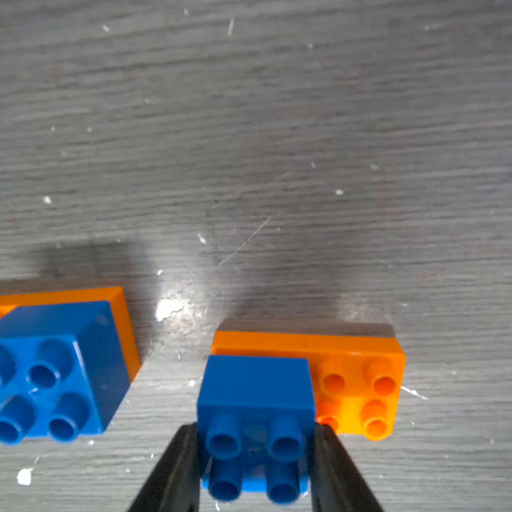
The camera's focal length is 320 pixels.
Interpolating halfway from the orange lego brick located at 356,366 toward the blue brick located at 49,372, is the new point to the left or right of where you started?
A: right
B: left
B
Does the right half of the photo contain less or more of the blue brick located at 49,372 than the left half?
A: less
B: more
A
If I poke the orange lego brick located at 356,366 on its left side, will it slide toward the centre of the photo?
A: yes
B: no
B
